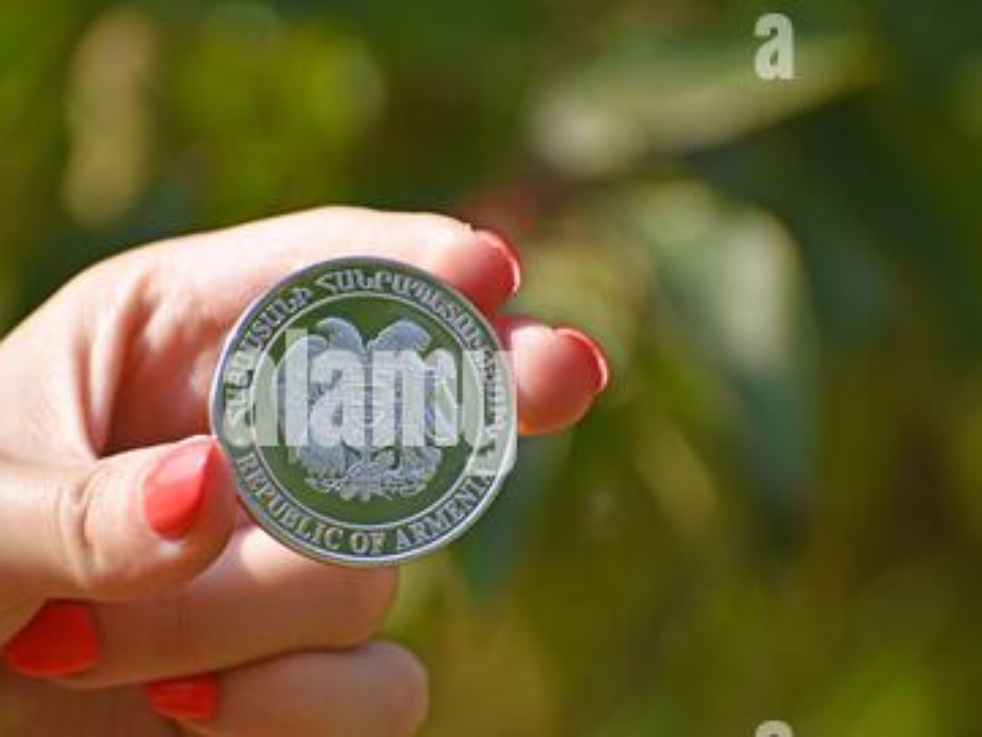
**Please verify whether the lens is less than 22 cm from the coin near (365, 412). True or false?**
false

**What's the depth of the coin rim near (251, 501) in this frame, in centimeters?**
46.0 cm

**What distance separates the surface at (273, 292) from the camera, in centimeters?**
46.7 cm

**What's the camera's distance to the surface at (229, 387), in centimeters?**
46.4 cm

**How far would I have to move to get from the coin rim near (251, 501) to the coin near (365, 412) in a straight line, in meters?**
0.023 m

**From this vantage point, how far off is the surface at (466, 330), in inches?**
18.5 in

